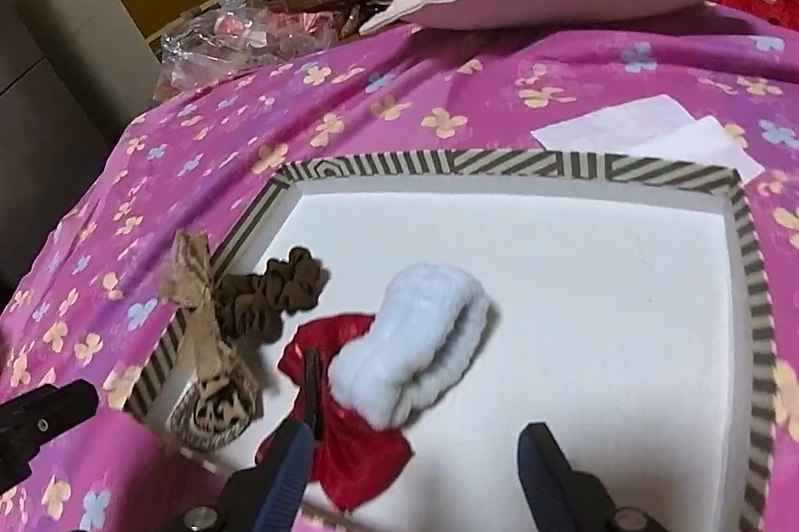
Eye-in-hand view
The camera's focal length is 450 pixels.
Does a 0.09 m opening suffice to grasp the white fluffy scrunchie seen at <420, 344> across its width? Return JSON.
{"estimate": true}
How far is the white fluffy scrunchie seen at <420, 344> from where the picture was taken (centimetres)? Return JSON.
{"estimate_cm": 19.9}
